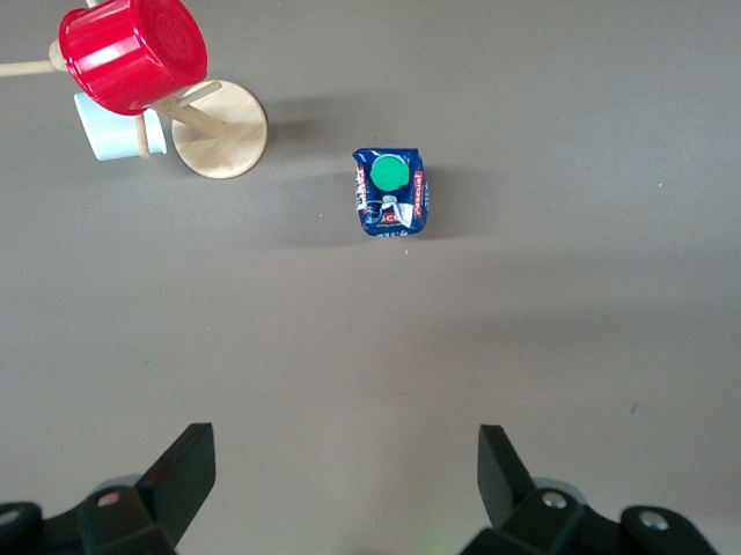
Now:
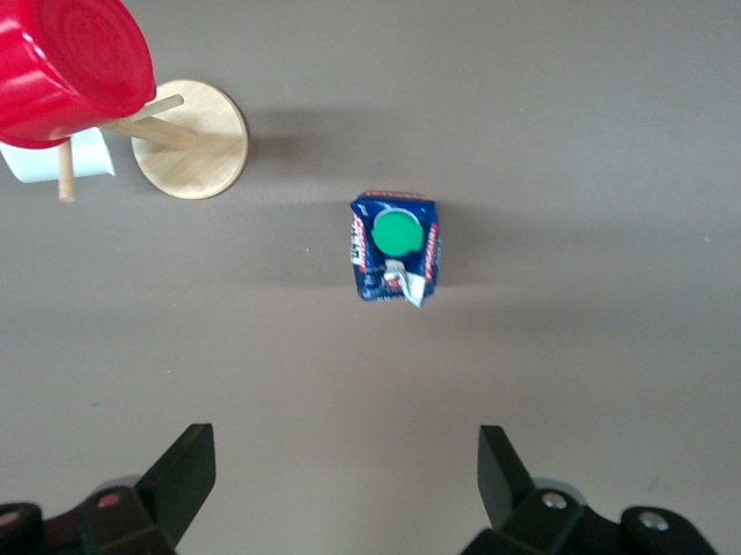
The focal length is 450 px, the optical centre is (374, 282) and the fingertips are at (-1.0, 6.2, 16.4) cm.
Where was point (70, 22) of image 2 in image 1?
[158, 20]
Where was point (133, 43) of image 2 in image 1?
[194, 35]
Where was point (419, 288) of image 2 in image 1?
[409, 212]
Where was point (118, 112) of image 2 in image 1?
[188, 82]
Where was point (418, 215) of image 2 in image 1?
[405, 158]
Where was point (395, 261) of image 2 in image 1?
[389, 195]
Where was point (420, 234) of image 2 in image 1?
[407, 171]
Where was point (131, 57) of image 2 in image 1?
[194, 44]
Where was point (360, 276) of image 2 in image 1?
[364, 217]
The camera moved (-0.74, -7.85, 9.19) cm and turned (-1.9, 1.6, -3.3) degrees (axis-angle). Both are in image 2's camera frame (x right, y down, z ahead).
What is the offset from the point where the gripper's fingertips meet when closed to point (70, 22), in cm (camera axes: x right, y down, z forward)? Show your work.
Match in image 1: (158, 20)
Lens distortion: small
With the camera's turn undone = (158, 20) rotated by (1.9, -1.6, 3.3) degrees = (154, -17)
Disparity in x = 154 − 70 = 84 px
Pixels from centre = 154 − 374 = -220 px
Depth = (focal length × move right − pixels from centre × move ahead) / disparity = (450 × (-0.74) − (-220) × 9.19) / 84 = (-333 − (-2021.8)) / 84 = 1688.8 / 84 = 20.1 cm
Right of the camera = (x − centre x) × depth / focal length = (70 − 374) × 20.1 / 450 = -13.6 cm
Down from the camera = (y − centre y) × depth / focal length = (22 − 282) × 20.1 / 450 = -11.6 cm
Offset = (right, down, depth) − fingertips = (-13.6, -11.6, 20.1) − (-1.0, 6.2, 16.4) = (-12.6, -17.8, 3.7) cm
If I closed now, would that point be between the fingertips? no
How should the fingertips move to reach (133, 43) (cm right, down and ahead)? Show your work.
Match in image 1: (194, 35)
Lens distortion: small
With the camera's turn undone = (194, 35) rotated by (1.9, -1.6, 3.3) degrees = (191, 2)
Disparity in x = 191 − 133 = 58 px
Pixels from centre = 191 − 374 = -183 px
Depth = (focal length × move right − pixels from centre × move ahead) / disparity = (450 × (-0.74) − (-183) × 9.19) / 58 = (-333 − (-1681.77)) / 58 = 1348.77 / 58 = 23.3 cm
Right of the camera ≈ -12.6 cm
Down from the camera ≈ -12.6 cm
Offset = (right, down, depth) − fingertips = (-12.6, -12.6, 23.3) − (-1.0, 6.2, 16.4) = (-11.6, -18.8, 6.9) cm
If I closed now, would that point be between the fingertips? no
